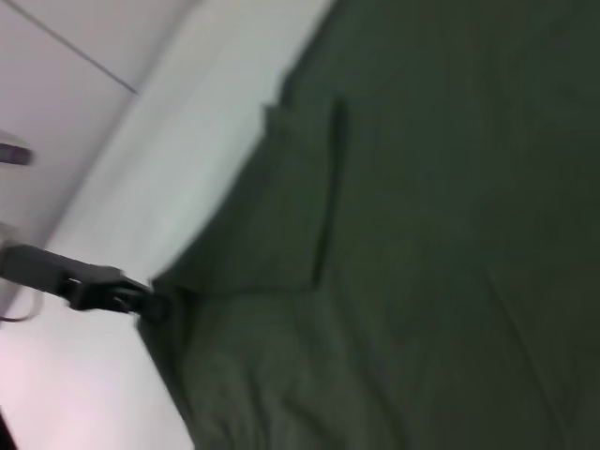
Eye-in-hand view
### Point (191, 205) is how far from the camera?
Looks like 0.592m.

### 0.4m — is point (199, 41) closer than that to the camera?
no

